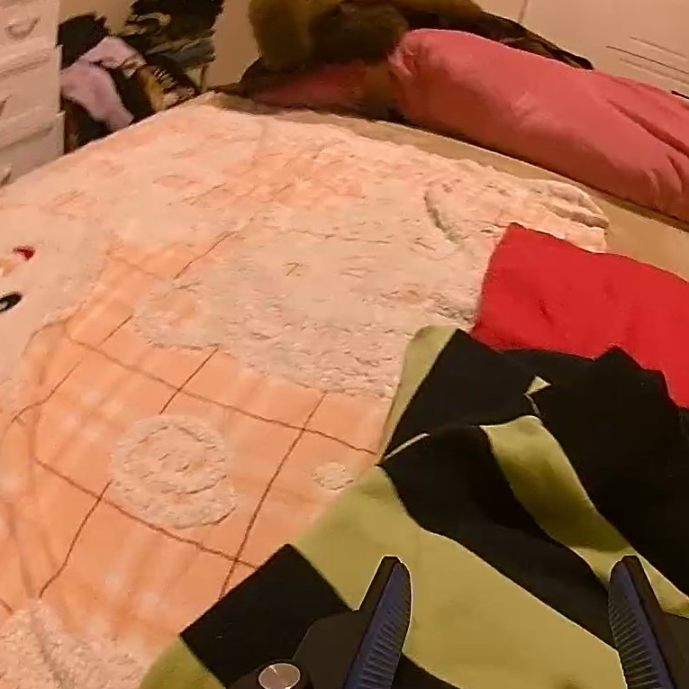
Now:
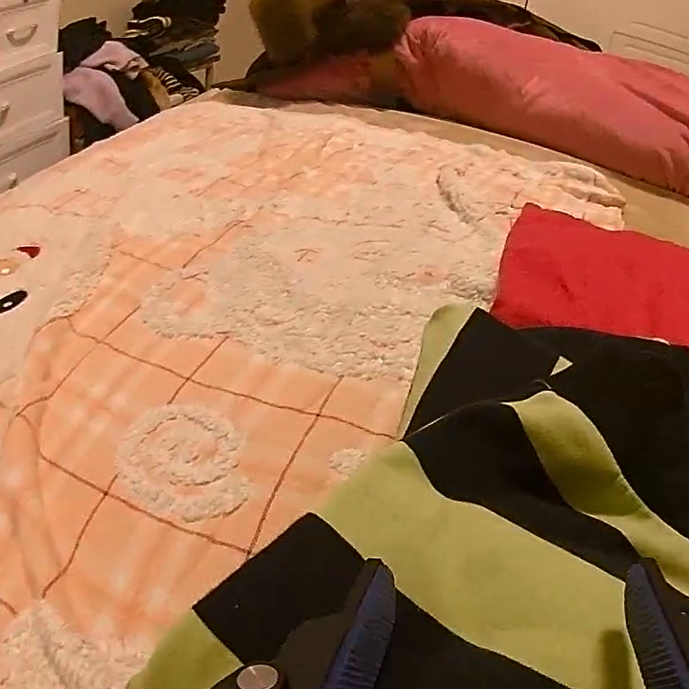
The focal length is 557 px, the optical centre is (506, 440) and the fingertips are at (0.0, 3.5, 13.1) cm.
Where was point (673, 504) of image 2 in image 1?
[647, 535]
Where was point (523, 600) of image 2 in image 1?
[488, 635]
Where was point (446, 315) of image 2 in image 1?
[428, 335]
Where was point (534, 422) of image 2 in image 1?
[506, 451]
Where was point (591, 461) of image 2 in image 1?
[561, 491]
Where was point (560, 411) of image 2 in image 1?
[533, 438]
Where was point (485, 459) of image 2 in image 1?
[459, 486]
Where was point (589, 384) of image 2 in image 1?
[570, 404]
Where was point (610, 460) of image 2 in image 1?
[579, 490]
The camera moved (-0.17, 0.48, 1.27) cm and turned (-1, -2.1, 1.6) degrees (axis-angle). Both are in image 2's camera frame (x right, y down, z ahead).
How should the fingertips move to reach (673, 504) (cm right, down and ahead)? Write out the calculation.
Same point in image 1: (647, 535)
Lens distortion: too large to triangulate
Estimated depth ~ 20.5 cm
Right of the camera ~ 6.4 cm
Down from the camera ~ 2.5 cm
Offset = (right, down, depth) - fingertips = (6.4, 2.5, 20.5) - (0.0, 3.5, 13.1) = (6.4, -1.0, 7.4) cm
If I closed now, would that point be between the fingertips? no
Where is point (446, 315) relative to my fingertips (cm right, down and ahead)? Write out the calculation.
Same point in image 1: (428, 335)
Lens distortion: too large to triangulate
Estimated depth ~ 24.8 cm
Right of the camera ~ -2.8 cm
Down from the camera ~ -5.7 cm
Offset = (right, down, depth) - fingertips = (-2.8, -5.7, 24.8) - (0.0, 3.5, 13.1) = (-2.8, -9.2, 11.7) cm
If I closed now, would that point be between the fingertips? no
